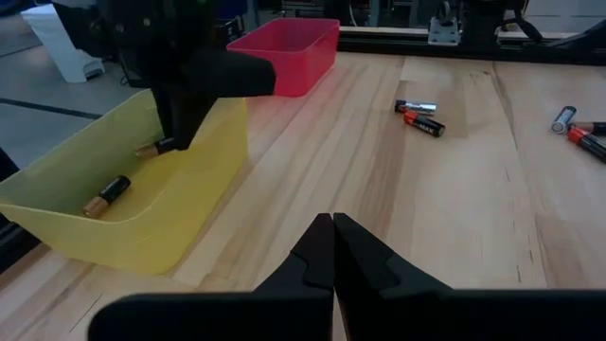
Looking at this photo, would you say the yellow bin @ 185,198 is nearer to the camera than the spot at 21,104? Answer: Yes
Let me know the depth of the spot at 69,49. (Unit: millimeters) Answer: Its depth is about 2694 millimeters.
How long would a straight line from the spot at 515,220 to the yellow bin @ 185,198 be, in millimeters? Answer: The distance is about 263 millimeters.
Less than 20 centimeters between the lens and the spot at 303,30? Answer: No
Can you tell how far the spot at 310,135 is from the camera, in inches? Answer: That's 14.3 inches.
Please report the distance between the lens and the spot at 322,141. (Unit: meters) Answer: 0.353 meters or so.
